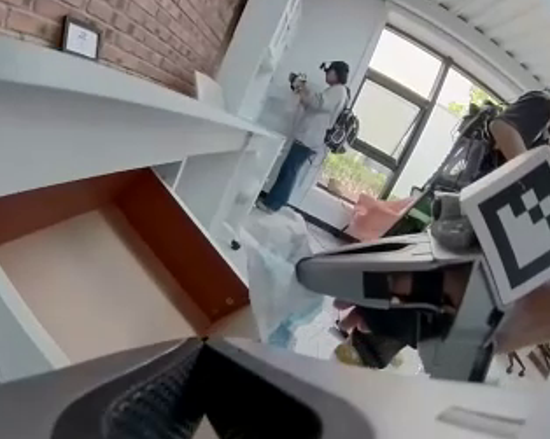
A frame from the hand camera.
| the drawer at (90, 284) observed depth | 0.9 ft |
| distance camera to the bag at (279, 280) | 0.6 ft |
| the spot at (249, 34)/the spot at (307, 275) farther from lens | the spot at (249, 34) |
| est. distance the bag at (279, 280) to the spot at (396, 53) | 12.4 ft |
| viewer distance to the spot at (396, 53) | 9.7 ft |
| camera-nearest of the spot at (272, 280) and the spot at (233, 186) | the spot at (272, 280) |
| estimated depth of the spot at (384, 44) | 9.6 ft |
